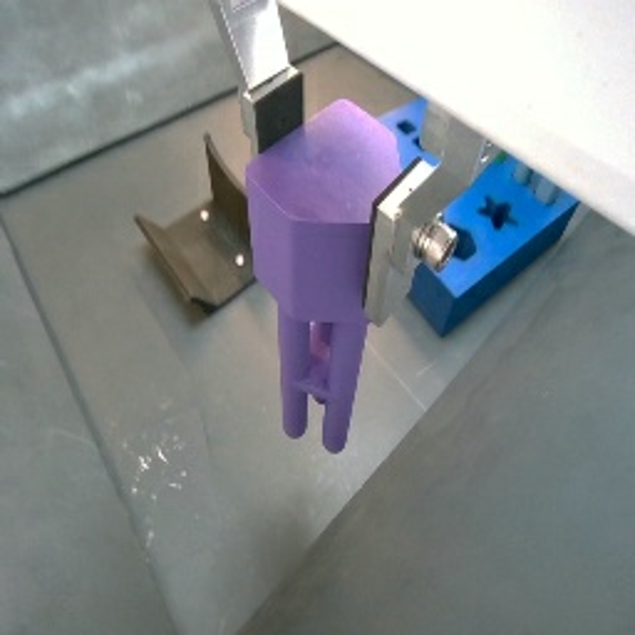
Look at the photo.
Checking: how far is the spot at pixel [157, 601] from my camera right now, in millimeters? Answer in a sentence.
The spot at pixel [157, 601] has a depth from the camera of 276 millimeters.
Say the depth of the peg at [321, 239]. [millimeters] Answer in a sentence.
From the viewpoint of this photo, the peg at [321, 239] is 131 millimeters away.
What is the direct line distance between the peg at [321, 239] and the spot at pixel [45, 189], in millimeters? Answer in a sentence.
The estimated distance from the spot at pixel [45, 189] to the peg at [321, 239] is 525 millimeters.
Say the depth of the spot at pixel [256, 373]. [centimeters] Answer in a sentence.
Relative to the camera, the spot at pixel [256, 373] sits at a depth of 38.5 centimeters.
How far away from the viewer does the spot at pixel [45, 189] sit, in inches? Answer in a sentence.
The distance between the lens and the spot at pixel [45, 189] is 19.9 inches.
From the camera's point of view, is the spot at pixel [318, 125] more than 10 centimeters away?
yes
